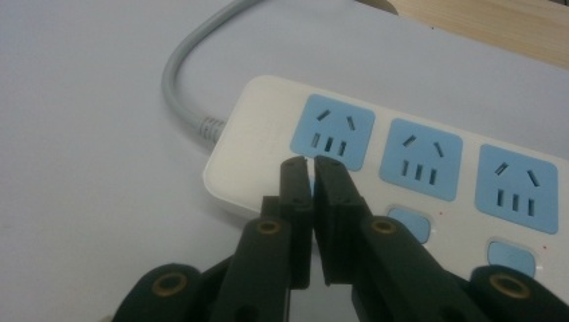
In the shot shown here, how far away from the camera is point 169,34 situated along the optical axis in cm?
20.3

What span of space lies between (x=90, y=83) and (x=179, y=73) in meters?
0.057

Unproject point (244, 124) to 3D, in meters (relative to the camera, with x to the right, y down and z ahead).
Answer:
(-0.019, -0.018, 0.141)

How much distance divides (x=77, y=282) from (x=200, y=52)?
150mm

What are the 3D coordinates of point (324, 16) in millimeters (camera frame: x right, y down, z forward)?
(29, -104, 211)

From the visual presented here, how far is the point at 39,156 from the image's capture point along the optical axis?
0.547 ft

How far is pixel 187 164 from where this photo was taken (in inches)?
6.50

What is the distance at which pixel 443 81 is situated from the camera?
189mm

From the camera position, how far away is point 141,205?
15.6 centimetres

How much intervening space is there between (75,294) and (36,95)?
12.7 cm

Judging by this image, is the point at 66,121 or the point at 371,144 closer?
the point at 371,144

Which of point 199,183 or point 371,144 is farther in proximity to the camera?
point 199,183

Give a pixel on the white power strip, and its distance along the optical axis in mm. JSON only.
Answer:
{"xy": [431, 167], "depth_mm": 131}

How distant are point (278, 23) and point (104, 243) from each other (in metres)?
0.176

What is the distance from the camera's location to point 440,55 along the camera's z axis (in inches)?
7.76

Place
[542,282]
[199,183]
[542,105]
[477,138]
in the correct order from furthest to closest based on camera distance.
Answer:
[542,105] → [199,183] → [477,138] → [542,282]

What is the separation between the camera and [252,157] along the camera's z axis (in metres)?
0.134

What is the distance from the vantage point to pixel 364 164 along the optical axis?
132 mm
